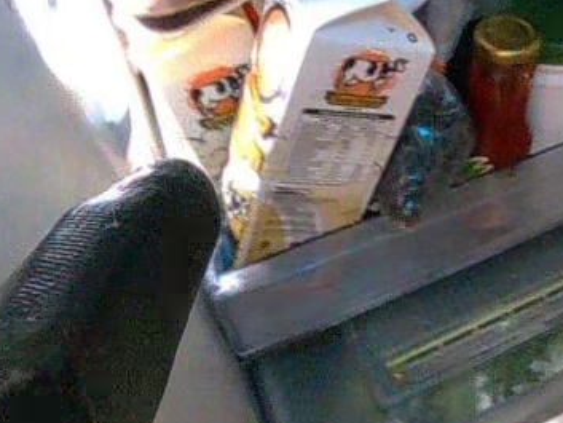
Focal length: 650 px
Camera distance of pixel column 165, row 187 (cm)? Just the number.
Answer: 9
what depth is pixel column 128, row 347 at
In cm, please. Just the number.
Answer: 8
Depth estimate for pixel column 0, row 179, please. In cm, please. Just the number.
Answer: 17
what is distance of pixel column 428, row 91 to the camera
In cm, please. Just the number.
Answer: 36
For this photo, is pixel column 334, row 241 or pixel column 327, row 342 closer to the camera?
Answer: pixel column 334, row 241
